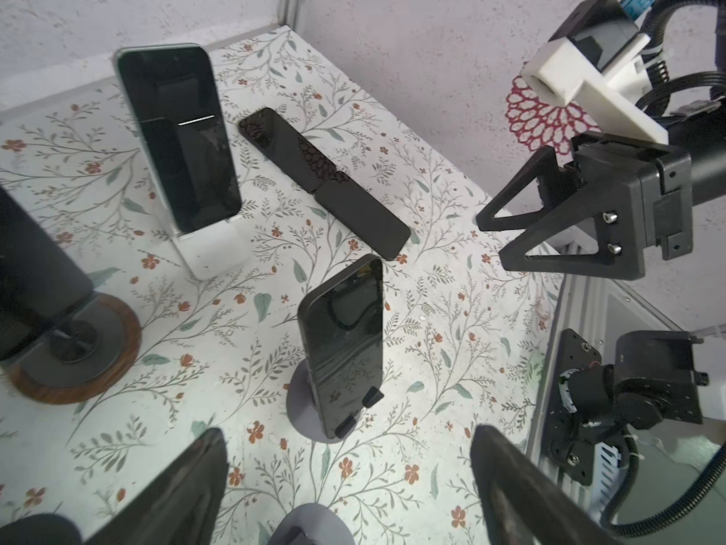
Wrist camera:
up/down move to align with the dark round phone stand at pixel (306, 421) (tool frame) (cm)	18.1 down
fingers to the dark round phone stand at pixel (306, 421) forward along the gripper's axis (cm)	15.3
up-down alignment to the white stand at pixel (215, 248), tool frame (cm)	5.0 down
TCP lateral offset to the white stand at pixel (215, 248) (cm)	15.6 left
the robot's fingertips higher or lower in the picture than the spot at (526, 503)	higher
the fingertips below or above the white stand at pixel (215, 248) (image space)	below
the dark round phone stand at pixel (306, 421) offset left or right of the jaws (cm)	4.7 left
